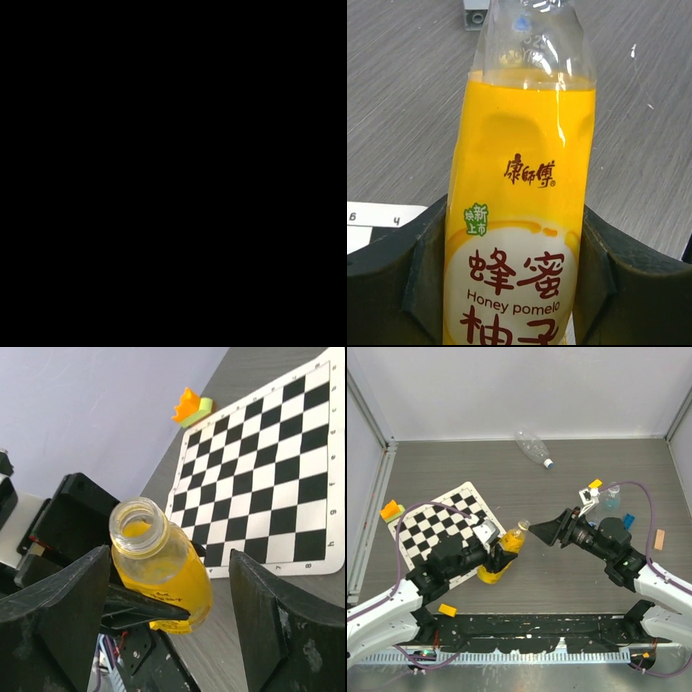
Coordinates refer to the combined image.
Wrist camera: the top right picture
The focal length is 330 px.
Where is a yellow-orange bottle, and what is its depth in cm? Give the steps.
Location: (524, 193)
Endpoints: (454, 156), (588, 171)
Size in pixels = √((588 - 454)² + (171 - 156)²) = 135 px
Real size ≈ 3.9 cm
Distance from the camera = focal length · real size / size in pixels = 330 · 3.9 / 135 = 9.5 cm
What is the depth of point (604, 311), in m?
0.08
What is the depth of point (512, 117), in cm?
8.6
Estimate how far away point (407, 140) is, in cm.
32.5
